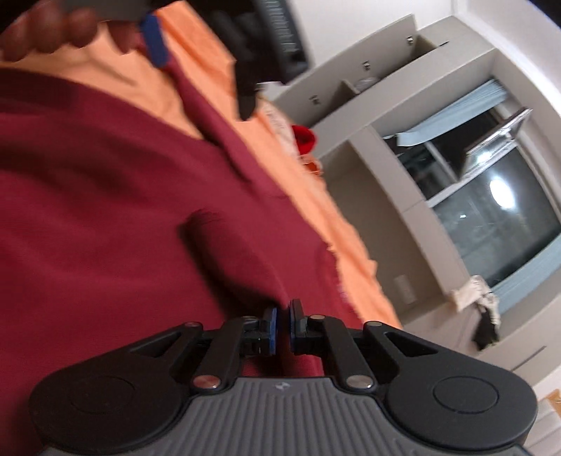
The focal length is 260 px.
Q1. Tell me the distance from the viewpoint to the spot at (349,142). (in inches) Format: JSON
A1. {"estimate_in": 72.2}

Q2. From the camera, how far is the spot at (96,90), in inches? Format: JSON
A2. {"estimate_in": 5.0}

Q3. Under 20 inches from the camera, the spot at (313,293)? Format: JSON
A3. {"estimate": true}

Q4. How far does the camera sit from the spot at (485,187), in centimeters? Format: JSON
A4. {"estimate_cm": 192.4}

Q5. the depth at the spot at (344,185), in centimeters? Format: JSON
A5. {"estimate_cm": 228.6}

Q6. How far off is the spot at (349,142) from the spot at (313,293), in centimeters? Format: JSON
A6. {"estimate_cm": 182.0}

